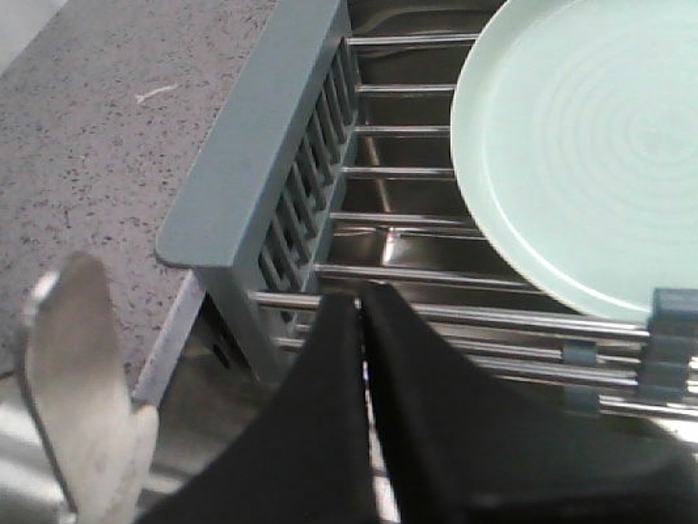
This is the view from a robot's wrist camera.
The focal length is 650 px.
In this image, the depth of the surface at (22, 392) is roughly 13 centimetres.
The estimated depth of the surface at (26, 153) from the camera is 32 centimetres.
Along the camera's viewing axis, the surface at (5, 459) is 14 centimetres out.
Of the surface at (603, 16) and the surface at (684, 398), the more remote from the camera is the surface at (603, 16).
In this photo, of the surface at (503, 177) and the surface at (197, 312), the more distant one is the surface at (503, 177).
